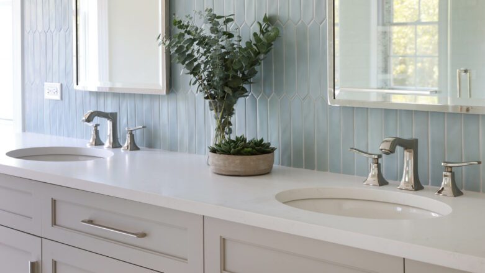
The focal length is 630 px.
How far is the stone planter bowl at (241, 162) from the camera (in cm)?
183.1
